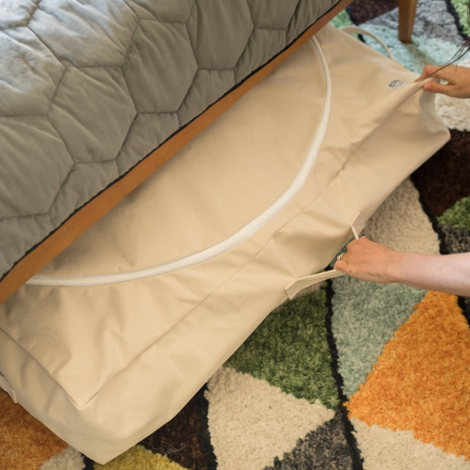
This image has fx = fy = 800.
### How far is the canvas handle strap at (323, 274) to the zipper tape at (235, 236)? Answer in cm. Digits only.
16.3

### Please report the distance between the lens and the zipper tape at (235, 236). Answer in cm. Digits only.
126.9

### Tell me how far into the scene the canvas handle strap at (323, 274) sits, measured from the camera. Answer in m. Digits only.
1.312

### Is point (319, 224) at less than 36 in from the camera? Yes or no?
no

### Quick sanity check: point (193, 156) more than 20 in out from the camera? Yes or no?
yes

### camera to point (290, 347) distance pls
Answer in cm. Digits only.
139.3

